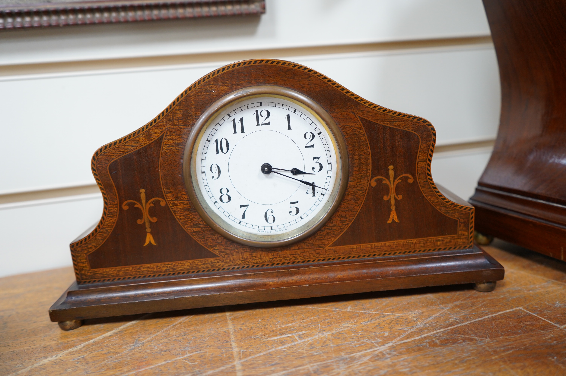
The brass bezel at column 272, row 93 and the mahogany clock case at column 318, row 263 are 0.106 m apart.
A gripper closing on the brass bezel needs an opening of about 0.097 m.
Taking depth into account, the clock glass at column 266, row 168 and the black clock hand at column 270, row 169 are 0.002 m apart.
